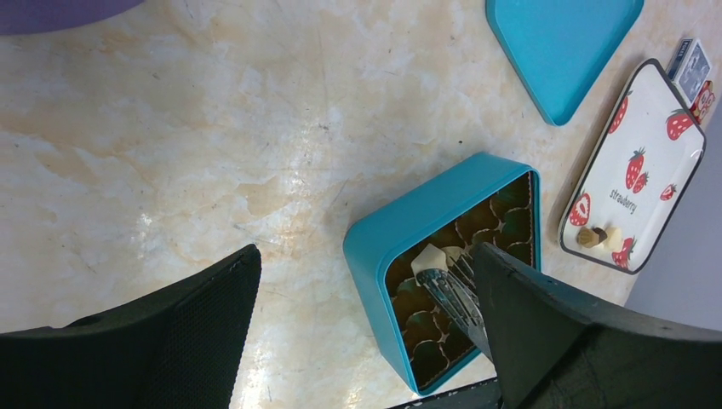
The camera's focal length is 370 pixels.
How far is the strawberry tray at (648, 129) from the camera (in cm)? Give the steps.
True span ≈ 27.5 cm
Edge pixels: (595, 262), (678, 91)
Span in the image = sqrt((678 - 595)^2 + (262 - 91)^2) = 190 px
Depth = focal length * true span / span in the image = 370 * 27.5 / 190 = 53.6 cm
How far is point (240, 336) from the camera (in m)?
0.124
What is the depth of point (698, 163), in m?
0.652
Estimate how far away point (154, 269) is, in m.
0.243
